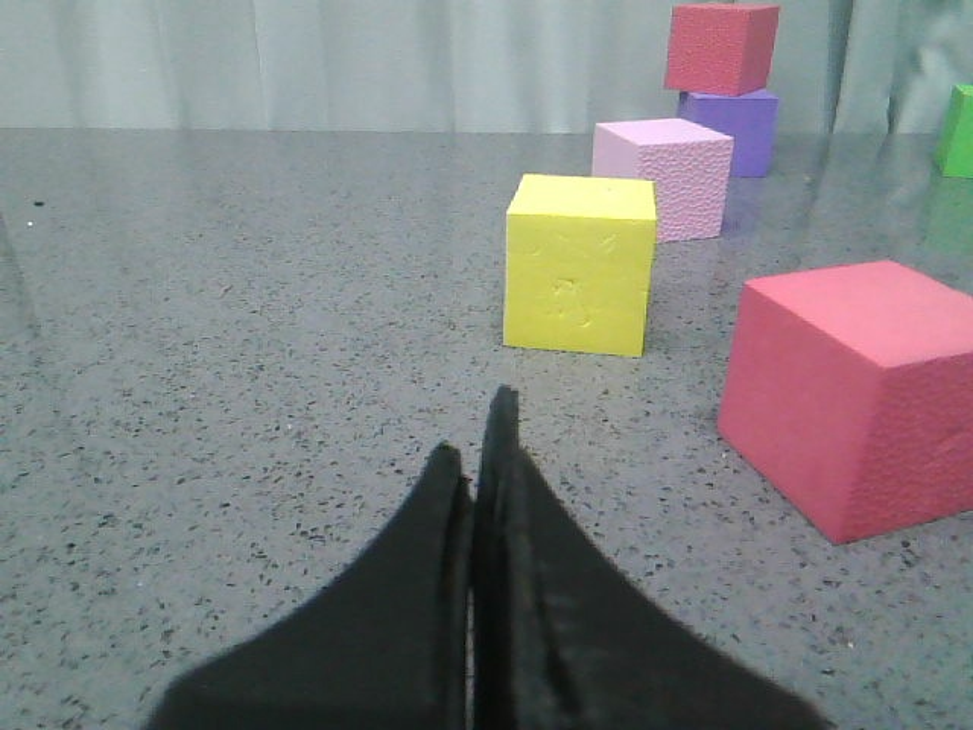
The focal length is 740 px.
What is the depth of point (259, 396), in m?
0.29
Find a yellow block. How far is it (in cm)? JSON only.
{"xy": [579, 231], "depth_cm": 29.8}
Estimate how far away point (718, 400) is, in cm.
28.7
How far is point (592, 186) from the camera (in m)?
0.33
